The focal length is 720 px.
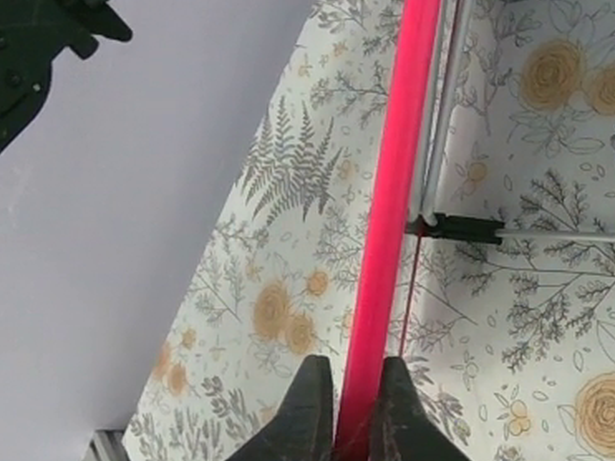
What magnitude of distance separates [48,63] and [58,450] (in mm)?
541

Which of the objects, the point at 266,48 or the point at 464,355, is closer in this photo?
the point at 464,355

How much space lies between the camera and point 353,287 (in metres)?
0.474

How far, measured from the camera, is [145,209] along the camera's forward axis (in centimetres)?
64.1

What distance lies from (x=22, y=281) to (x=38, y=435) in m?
0.177

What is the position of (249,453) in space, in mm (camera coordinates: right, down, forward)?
(-7, 29, 91)

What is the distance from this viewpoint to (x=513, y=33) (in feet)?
1.349

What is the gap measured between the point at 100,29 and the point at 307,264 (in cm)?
26.0

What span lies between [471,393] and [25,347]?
0.427m

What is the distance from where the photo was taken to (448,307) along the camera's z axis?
408mm

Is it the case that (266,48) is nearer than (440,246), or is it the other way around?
(440,246)

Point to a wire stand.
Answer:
[590,92]

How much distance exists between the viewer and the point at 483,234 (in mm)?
390

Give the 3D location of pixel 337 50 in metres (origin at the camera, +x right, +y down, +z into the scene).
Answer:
(0.023, -0.132, 0.539)

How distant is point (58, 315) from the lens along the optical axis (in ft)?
2.124

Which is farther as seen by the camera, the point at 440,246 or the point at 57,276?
the point at 57,276

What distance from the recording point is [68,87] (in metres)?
0.562

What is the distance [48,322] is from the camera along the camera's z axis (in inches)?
25.38
